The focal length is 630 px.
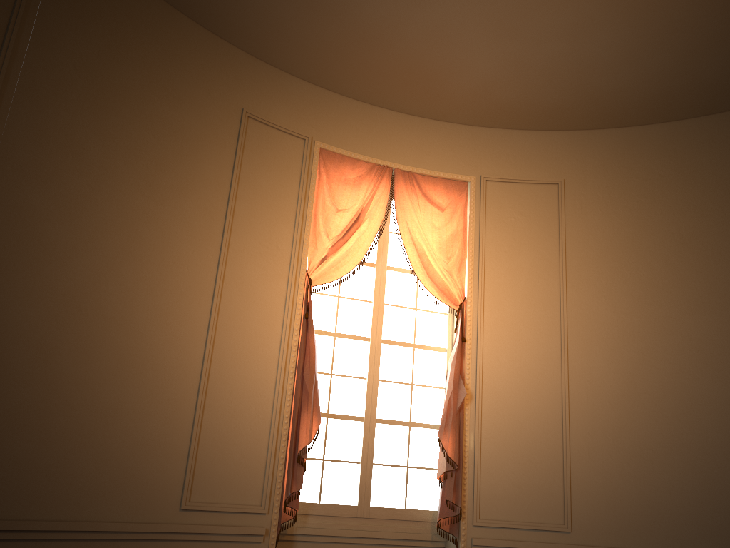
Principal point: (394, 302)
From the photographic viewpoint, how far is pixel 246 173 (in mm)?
4580

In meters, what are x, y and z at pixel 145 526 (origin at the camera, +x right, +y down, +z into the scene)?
(-1.42, 1.28, 3.62)

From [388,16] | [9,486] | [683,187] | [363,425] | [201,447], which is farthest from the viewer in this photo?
[683,187]

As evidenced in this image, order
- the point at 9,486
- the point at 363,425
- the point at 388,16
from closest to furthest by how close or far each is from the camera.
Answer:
1. the point at 9,486
2. the point at 388,16
3. the point at 363,425

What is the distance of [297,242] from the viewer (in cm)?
467

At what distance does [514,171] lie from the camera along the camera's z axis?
5406 mm

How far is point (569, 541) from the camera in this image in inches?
177

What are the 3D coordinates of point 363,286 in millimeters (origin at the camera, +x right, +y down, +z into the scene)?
(-243, -134, 5074)

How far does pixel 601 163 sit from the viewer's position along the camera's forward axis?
17.5 feet

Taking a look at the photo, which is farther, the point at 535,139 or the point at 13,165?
the point at 535,139

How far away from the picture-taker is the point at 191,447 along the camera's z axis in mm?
3911

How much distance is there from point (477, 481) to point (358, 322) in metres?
1.51

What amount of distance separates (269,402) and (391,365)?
1.08m

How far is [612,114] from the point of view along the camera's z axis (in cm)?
524

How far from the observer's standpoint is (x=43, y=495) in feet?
10.8

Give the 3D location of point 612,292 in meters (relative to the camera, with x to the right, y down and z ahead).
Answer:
(1.72, -0.08, 4.99)

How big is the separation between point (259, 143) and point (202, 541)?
2.78m

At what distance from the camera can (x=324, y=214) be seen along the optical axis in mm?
4868

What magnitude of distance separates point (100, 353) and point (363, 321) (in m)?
1.99

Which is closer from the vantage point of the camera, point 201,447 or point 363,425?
point 201,447

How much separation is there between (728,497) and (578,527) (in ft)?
3.35

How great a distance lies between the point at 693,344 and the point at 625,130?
1.92 meters

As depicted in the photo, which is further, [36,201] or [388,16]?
[388,16]
